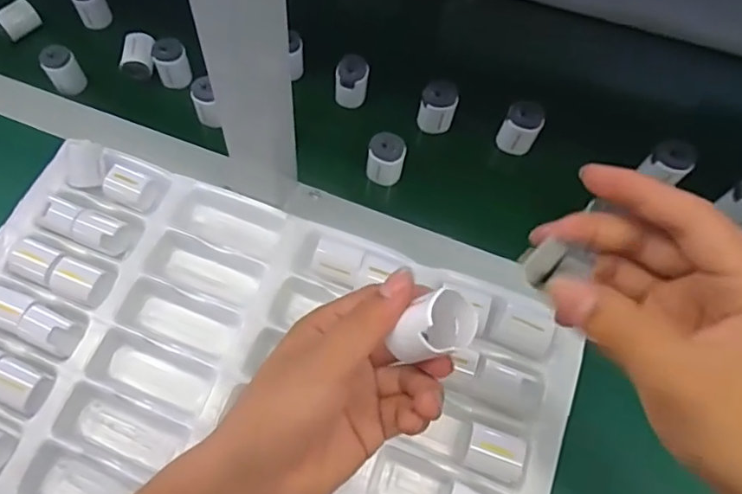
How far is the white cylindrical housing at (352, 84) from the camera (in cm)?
51.7
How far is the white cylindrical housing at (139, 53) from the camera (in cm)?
55.0
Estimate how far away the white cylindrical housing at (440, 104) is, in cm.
50.2
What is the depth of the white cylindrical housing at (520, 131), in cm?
48.9
